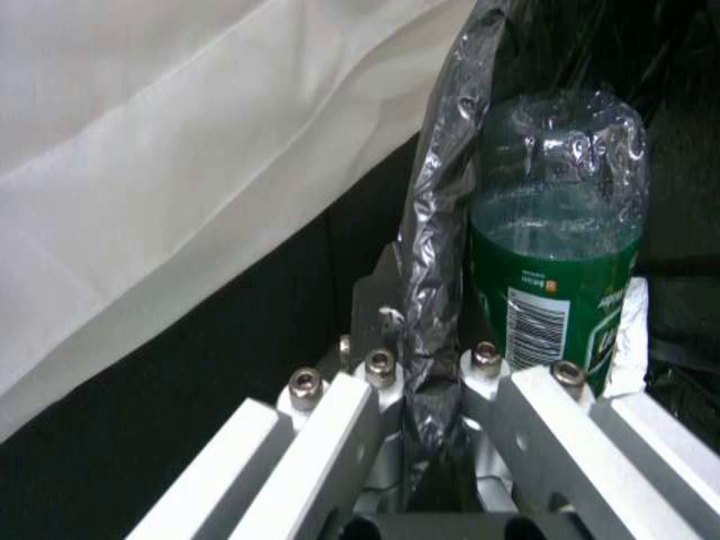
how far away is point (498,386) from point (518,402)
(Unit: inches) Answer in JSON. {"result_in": 0.3}
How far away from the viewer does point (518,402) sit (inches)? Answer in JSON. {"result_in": 3.2}
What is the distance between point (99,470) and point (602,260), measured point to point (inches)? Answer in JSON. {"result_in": 8.4}
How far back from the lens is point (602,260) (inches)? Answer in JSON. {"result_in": 5.0}
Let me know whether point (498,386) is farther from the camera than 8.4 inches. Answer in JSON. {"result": false}
